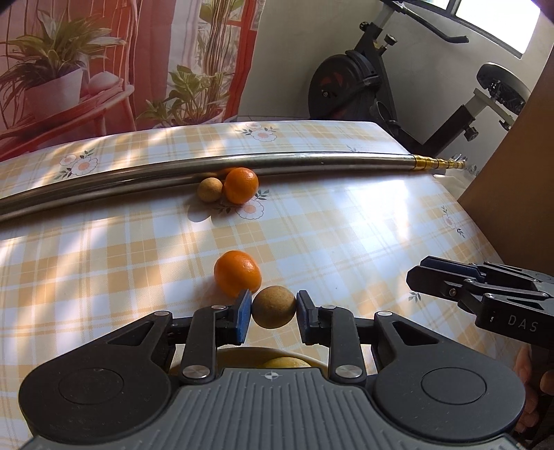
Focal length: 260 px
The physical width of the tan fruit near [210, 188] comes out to 25 mm.
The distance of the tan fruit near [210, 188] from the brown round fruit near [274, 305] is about 157 mm.
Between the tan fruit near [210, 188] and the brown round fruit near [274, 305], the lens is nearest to the brown round fruit.
